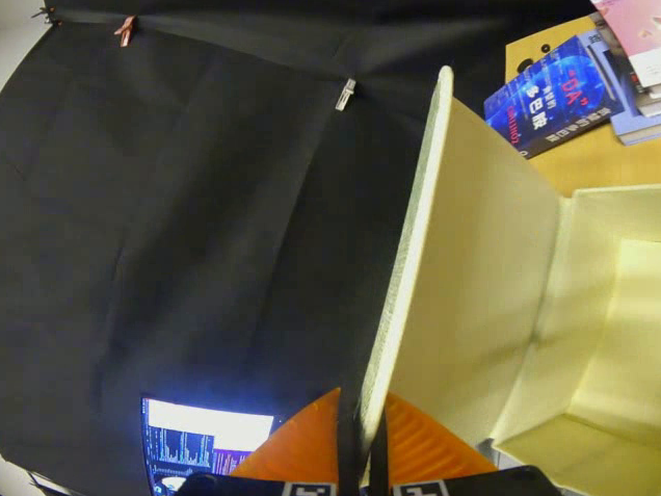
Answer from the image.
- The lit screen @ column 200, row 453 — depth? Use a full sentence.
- The lit screen @ column 200, row 453 has a depth from the camera of 0.714 m.
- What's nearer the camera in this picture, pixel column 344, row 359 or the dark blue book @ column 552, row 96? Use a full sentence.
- In the depth comparison of pixel column 344, row 359 and the dark blue book @ column 552, row 96, the closer one is the dark blue book @ column 552, row 96.
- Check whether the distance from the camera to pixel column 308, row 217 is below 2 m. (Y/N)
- Y
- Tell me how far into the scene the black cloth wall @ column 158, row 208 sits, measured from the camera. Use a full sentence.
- The distance from the camera to the black cloth wall @ column 158, row 208 is 0.761 m.
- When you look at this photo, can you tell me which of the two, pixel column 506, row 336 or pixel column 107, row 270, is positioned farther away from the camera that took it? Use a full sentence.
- Out of pixel column 506, row 336 and pixel column 107, row 270, the one further from the camera is pixel column 107, row 270.
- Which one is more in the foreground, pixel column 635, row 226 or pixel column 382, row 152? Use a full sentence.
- In the comparison between pixel column 635, row 226 and pixel column 382, row 152, the closer to the camera is pixel column 635, row 226.
